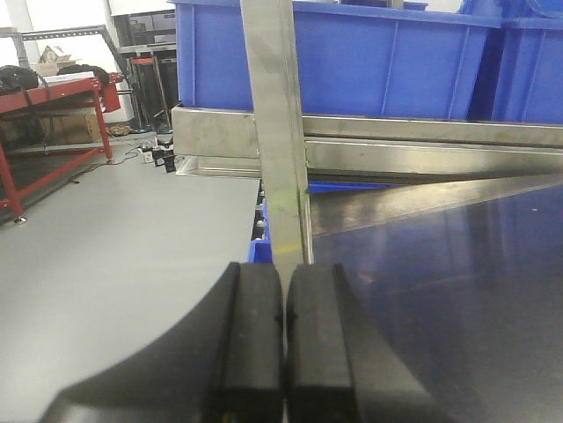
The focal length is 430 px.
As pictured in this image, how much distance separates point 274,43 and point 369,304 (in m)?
0.347

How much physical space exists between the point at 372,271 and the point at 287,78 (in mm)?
284

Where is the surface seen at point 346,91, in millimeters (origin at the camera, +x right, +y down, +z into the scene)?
(106, -147, 648)

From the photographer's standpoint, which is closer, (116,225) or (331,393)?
(331,393)

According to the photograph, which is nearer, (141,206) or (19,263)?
(19,263)

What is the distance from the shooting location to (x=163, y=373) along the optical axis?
2.68 inches

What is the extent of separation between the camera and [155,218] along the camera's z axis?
2429mm

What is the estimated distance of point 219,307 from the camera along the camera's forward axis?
0.302ft

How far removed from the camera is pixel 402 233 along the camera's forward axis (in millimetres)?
465

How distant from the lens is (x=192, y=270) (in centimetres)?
185.5

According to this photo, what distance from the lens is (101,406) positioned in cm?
5.7

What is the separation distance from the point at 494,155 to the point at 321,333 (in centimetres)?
60.8

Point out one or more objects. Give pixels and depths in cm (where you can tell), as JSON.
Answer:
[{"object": "steel shelf post", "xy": [277, 133], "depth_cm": 58.4}, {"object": "red workbench", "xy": [48, 101]}]

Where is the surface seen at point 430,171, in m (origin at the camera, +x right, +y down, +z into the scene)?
(0.220, -0.026, 0.618)

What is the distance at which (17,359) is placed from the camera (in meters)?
1.397

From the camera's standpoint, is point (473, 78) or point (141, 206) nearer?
point (473, 78)

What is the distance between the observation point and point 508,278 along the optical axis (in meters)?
0.373
